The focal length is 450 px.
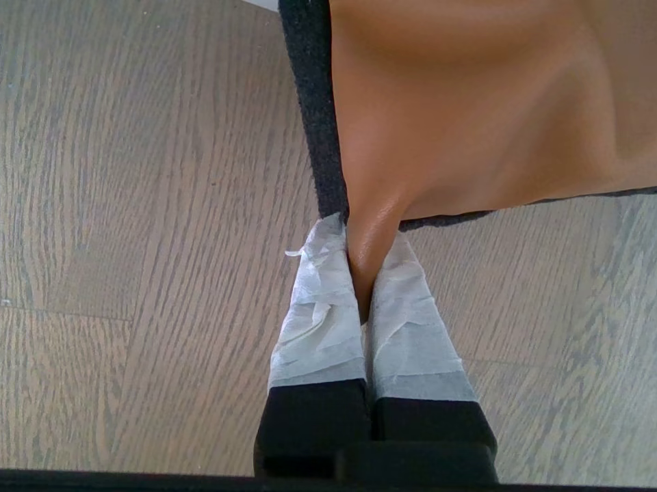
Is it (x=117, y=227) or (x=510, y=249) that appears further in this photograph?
(x=510, y=249)

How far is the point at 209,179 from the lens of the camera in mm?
294

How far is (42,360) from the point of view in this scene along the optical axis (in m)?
0.295

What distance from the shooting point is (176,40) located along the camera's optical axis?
0.264m

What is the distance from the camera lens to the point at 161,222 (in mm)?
292

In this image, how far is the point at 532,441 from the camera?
443mm

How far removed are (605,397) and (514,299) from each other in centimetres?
17.0

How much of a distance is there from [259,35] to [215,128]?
2.50 inches

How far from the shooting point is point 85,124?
26.2 centimetres

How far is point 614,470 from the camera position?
19.33 inches

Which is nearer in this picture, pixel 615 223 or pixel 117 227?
pixel 117 227

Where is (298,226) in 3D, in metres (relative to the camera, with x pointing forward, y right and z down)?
(0.322, -0.021, -0.014)

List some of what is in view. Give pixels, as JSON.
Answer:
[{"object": "cushion", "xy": [488, 103]}]

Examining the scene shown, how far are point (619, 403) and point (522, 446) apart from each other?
113 mm

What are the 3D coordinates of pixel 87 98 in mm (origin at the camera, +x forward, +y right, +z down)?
(259, -141, -87)

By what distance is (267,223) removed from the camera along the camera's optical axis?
314 mm

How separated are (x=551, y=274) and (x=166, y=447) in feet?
1.143

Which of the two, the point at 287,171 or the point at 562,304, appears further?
the point at 562,304
